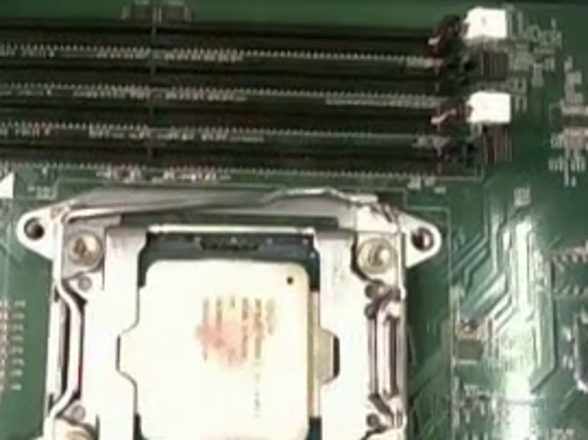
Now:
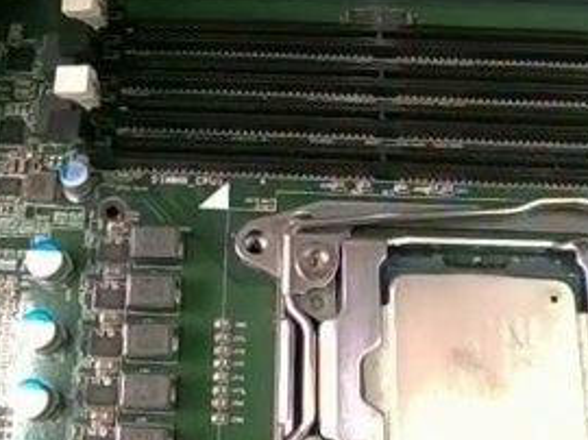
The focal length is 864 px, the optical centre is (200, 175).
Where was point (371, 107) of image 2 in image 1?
[142, 103]
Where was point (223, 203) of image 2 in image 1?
[7, 192]
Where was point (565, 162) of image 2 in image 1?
[317, 151]
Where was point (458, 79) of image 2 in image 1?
[226, 73]
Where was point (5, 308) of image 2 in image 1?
out of view
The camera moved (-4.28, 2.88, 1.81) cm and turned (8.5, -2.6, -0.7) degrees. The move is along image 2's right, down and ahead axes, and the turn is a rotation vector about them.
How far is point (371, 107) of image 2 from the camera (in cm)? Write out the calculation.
Same point in image 1: (142, 103)
Lens distortion: small
Corrected for the turn = (142, 103) rotated by (-8.5, 2.6, 0.7) degrees = (182, 231)
Disparity in x = 182 - 371 = -189 px
Pixels from centre = 182 - 200 = -18 px
Depth = (focal length · move right - pixels from centre · move ahead) / disparity = (864 · (-4.28) - (-18) · 1.81) / (-189) = (-3697.92 - (-32.58)) / (-189) = -3665.34 / (-189) = 19.4 cm
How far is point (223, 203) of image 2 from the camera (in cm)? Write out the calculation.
Same point in image 1: (7, 192)
Lens distortion: small
Corrected for the turn = (7, 192) rotated by (-8.5, 2.6, 0.7) degrees = (44, 319)
Disparity in x = 44 - 223 = -179 px
Pixels from centre = 44 - 200 = -156 px
Depth = (focal length · move right - pixels from centre · move ahead) / disparity = (864 · (-4.28) - (-156) · 1.81) / (-179) = (-3697.92 - (-282.36)) / (-179) = -3415.56 / (-179) = 19.1 cm
